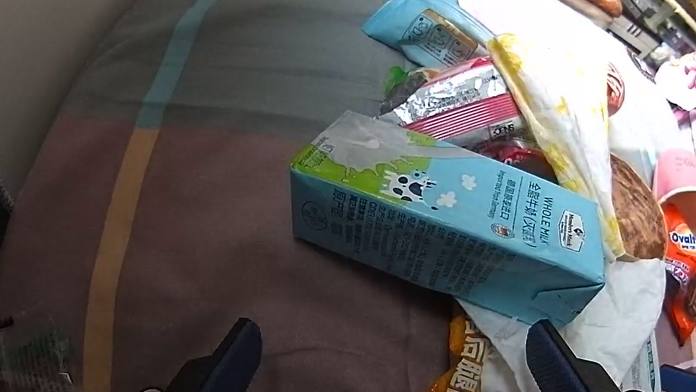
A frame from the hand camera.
9 cm: is the blue milk carton at [443, 217] wider than that? Reply YES or NO.

NO

